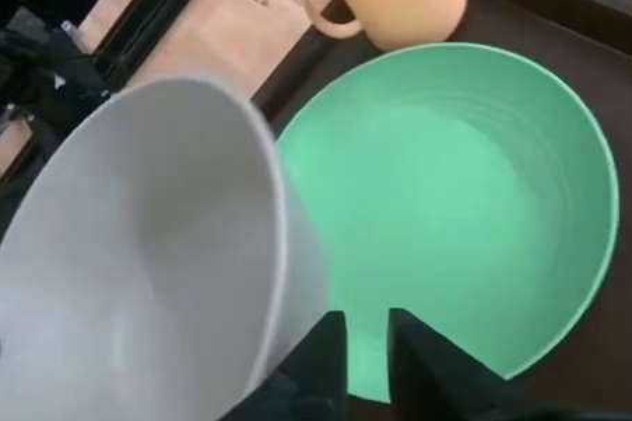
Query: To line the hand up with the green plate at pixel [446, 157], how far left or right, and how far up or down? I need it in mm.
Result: 82mm to the right, 2mm up.
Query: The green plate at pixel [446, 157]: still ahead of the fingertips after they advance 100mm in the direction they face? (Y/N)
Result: Y.
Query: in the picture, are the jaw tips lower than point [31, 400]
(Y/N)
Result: N.
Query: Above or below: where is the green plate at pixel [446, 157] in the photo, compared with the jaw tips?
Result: Above.
